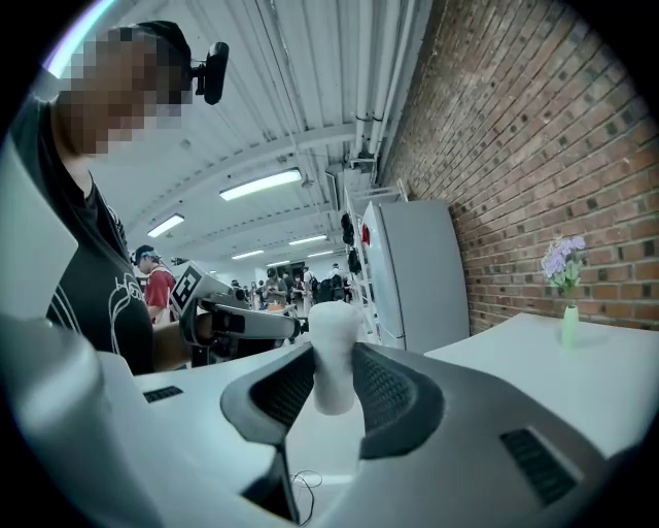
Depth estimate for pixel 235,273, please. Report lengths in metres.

roughly 4.22 meters

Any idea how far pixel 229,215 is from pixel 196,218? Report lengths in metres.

roughly 0.79 meters

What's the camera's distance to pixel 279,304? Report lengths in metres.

roughly 2.70 meters

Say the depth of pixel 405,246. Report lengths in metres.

roughly 0.92 meters

